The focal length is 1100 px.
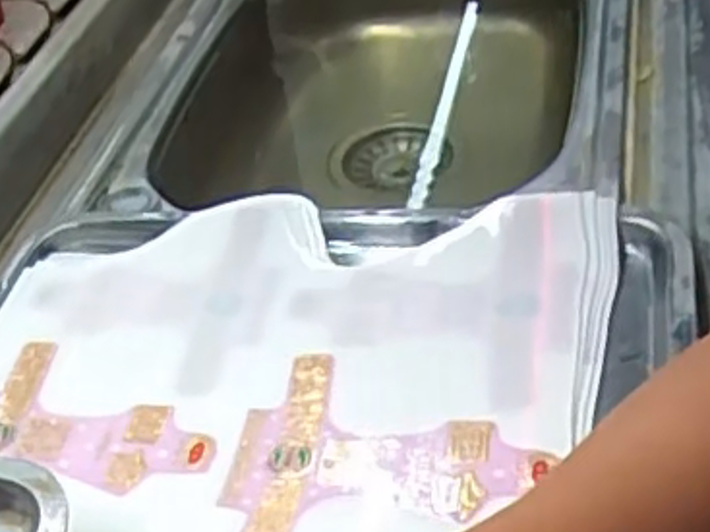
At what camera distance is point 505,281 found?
0.576m

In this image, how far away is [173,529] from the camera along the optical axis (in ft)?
1.598

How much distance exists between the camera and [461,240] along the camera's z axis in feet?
2.023

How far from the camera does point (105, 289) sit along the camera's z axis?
635 millimetres

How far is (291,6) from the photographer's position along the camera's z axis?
97.4 cm

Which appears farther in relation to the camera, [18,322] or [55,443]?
[18,322]

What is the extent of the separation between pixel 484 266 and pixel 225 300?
14.1 centimetres

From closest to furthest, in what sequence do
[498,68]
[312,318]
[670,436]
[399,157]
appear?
[670,436] → [312,318] → [399,157] → [498,68]

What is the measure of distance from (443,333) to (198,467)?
14.0cm

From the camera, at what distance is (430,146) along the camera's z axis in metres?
0.818

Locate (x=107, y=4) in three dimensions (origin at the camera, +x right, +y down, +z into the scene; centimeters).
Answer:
(-21.0, -22.2, 91.5)

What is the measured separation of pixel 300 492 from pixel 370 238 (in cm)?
18.4

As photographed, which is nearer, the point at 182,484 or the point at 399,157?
the point at 182,484

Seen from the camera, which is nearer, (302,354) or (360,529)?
(360,529)

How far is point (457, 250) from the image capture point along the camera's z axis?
2.009 feet

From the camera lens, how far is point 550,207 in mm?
599

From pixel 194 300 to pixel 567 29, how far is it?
1.499 ft

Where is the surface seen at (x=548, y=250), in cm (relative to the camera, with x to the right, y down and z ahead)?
(9.6, -0.8, 57.7)

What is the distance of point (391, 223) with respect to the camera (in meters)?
0.635

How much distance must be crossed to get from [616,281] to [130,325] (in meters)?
0.255

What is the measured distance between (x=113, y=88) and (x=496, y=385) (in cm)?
49.1

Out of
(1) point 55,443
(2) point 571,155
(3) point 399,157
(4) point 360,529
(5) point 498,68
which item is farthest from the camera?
(5) point 498,68

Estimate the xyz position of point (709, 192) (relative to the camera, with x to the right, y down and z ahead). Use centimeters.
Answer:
(18.6, -3.9, 62.2)
